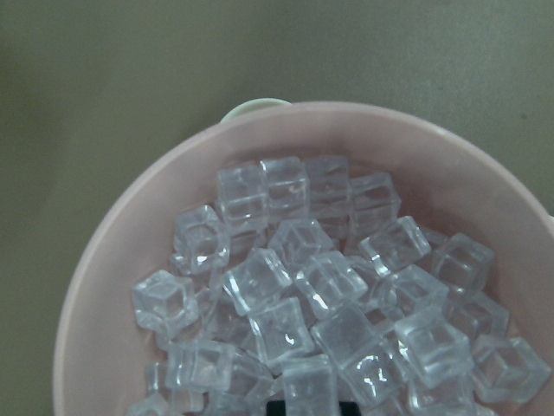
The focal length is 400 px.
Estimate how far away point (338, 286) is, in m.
0.185
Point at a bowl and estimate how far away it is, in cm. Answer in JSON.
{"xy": [453, 186], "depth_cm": 17.0}
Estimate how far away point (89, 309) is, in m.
0.157
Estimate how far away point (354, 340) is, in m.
0.179
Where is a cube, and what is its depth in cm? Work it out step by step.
Location: (201, 238)
Opposite edges: (191, 211), (210, 268)
Size in pixels = √((210 − 191)² + (268 − 211)²) = 60 px
Physical size ≈ 2.9 cm
Depth = focal length × physical size / size in pixels = 400 × 2.9 / 60 = 19.3 cm
